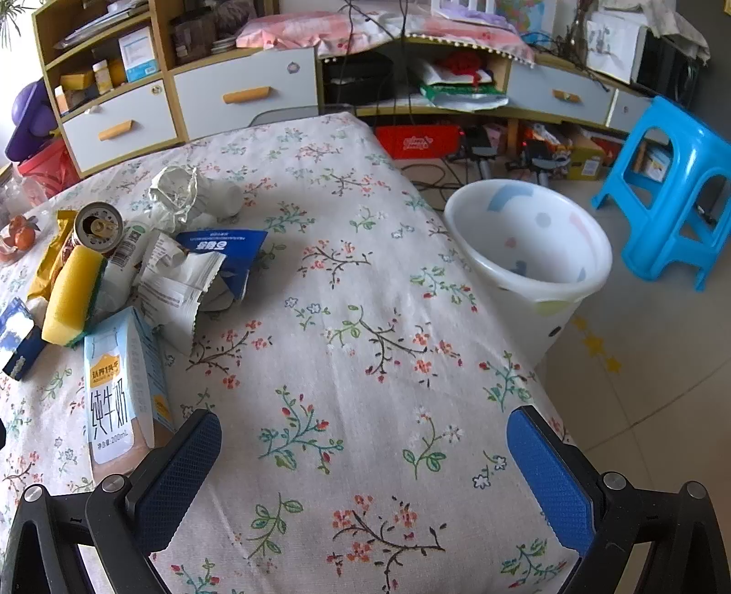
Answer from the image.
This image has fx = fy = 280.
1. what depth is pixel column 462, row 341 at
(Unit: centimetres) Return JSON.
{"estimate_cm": 19.8}
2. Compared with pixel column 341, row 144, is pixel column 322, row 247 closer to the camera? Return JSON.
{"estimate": true}
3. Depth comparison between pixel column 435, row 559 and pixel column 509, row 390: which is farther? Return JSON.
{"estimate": "pixel column 509, row 390"}
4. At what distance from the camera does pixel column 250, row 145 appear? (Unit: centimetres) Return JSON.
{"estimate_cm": 40.2}
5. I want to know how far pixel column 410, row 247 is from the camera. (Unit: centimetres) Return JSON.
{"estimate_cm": 25.8}
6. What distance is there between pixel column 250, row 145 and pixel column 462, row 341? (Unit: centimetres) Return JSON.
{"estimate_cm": 40.5}
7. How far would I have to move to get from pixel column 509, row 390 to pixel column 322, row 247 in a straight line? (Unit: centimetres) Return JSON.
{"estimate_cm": 18.1}
